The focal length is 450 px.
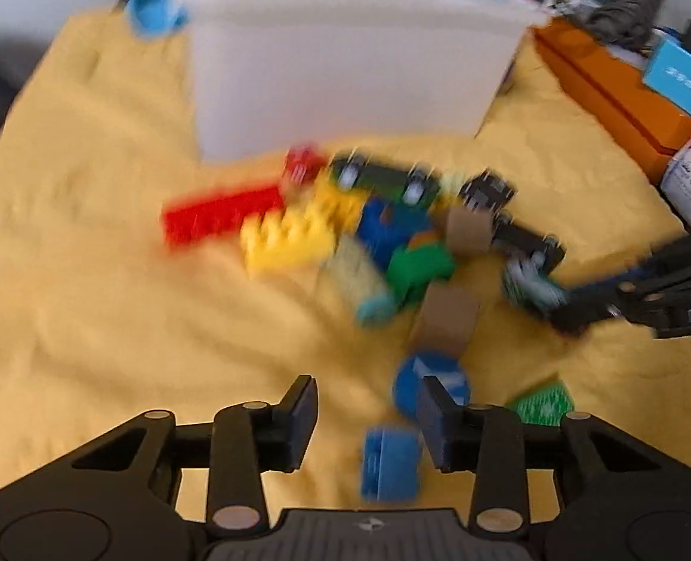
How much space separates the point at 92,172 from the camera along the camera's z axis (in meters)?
0.263

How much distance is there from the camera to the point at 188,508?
157 mm

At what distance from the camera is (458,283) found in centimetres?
25.4

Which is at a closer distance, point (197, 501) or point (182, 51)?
point (197, 501)

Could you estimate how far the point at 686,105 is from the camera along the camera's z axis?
0.330 meters

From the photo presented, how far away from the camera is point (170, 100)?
0.327 metres

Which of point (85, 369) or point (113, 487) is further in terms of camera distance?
point (85, 369)

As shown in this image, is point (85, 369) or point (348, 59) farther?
point (348, 59)

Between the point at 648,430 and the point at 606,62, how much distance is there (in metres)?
0.423

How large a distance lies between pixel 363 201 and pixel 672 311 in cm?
16.9

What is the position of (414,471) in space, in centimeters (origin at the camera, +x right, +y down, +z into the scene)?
(2.7, 7.6, 16.4)

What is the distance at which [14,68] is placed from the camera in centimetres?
64.3

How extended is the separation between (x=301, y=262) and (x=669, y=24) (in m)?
0.766

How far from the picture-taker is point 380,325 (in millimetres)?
230

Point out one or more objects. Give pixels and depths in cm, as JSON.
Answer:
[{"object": "blue block", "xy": [391, 465], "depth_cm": 16.3}]

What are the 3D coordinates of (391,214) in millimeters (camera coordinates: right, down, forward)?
(25, -37, 245)

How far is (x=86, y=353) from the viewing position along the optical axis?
0.189 m

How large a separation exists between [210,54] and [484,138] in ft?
0.805
